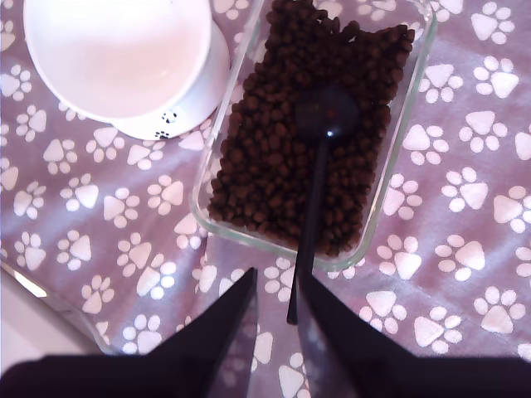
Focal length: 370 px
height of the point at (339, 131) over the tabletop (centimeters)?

5 cm.

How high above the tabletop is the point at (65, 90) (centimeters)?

6 cm.

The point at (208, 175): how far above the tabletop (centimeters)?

5 cm.

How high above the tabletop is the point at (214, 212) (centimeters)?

6 cm.

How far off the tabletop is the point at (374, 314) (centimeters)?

0 cm.

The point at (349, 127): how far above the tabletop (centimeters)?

5 cm.

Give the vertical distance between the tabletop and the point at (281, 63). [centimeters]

4 cm.

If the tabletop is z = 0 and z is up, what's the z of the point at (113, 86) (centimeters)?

4 cm.

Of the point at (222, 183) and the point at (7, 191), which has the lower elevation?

The point at (7, 191).

